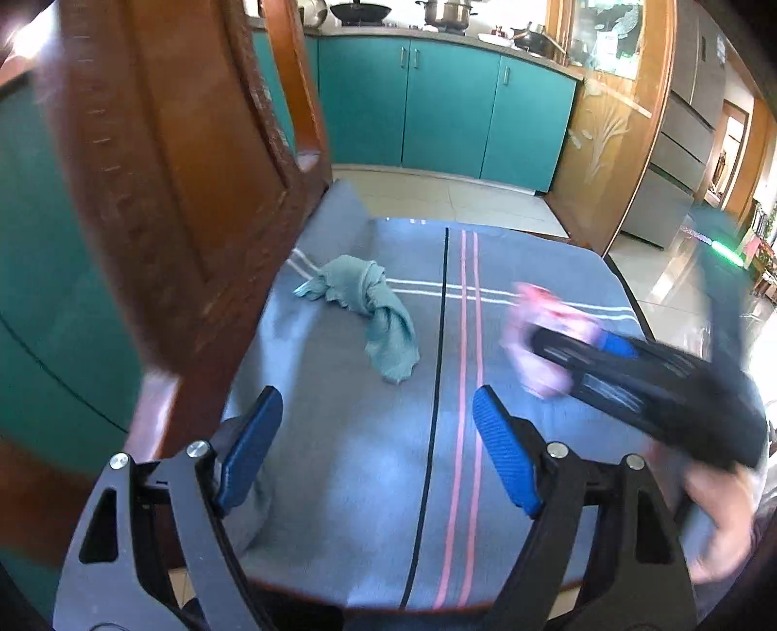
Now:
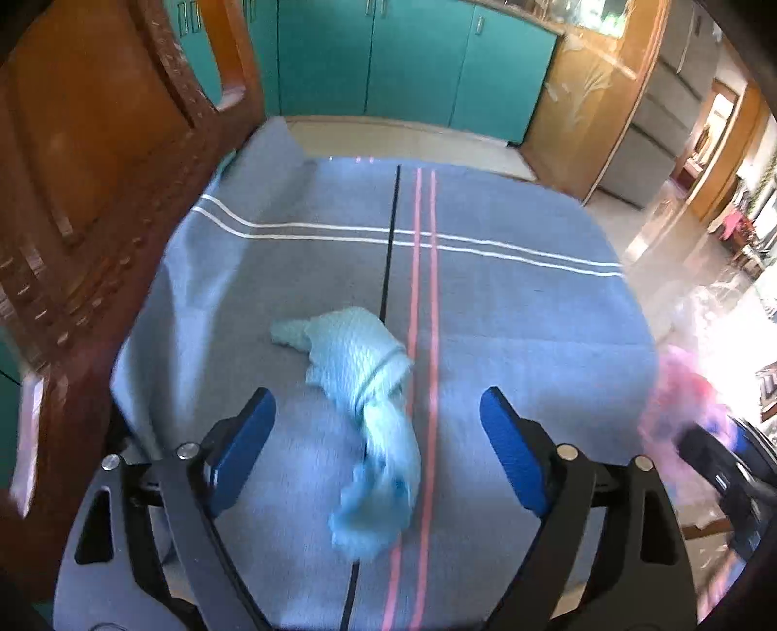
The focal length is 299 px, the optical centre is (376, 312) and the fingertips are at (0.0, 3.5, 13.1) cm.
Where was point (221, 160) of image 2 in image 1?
[304, 217]
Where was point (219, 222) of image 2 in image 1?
[300, 270]
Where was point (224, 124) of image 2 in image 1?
[307, 185]
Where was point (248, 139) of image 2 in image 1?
[322, 198]
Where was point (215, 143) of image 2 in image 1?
[302, 202]
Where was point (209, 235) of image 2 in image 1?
[292, 280]
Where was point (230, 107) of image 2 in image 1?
[310, 168]
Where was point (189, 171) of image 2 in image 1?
[285, 227]
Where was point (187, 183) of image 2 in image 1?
[284, 237]
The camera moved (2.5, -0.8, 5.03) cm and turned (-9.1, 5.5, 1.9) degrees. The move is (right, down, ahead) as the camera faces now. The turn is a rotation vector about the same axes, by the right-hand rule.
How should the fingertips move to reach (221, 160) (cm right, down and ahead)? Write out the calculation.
Same point in image 1: (304, 217)
Lens distortion: too large to triangulate
Depth by eye ≈ 19.5 cm
Right of the camera ≈ -12.6 cm
Down from the camera ≈ -12.3 cm
From the fingertips = (right, down, depth) − fingertips = (-12.6, -12.3, 19.5) − (0.0, 3.5, 13.1) = (-12.6, -15.8, 6.4) cm
Between the fingers? no
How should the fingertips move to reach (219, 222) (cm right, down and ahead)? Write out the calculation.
Same point in image 1: (300, 270)
Lens distortion: too large to triangulate
Depth by eye ≈ 21.2 cm
Right of the camera ≈ -12.9 cm
Down from the camera ≈ -7.4 cm
From the fingertips = (right, down, depth) − fingertips = (-12.9, -7.4, 21.2) − (0.0, 3.5, 13.1) = (-12.9, -10.9, 8.1) cm
Between the fingers? no
